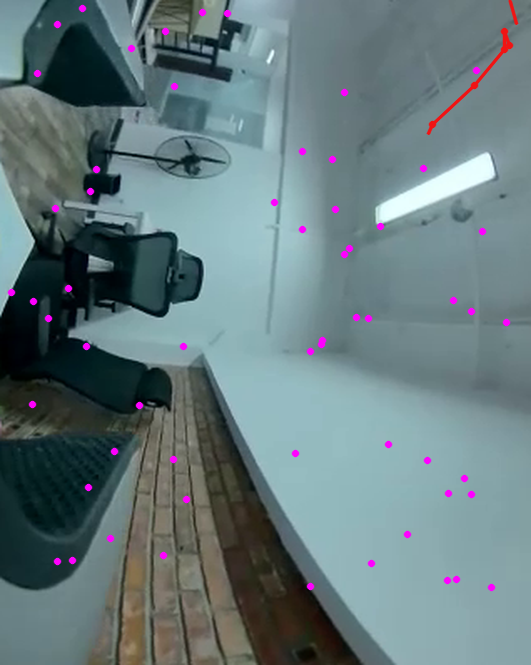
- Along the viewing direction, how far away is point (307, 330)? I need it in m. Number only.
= 3.01
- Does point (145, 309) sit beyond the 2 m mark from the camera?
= No
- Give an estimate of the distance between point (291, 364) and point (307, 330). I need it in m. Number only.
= 0.79
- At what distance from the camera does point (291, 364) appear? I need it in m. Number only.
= 2.33
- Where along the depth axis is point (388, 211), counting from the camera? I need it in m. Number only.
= 2.03
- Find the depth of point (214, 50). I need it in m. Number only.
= 1.83
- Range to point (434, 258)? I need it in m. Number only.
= 2.02
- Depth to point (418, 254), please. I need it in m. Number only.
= 2.19
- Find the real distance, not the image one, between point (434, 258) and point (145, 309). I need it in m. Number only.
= 2.43
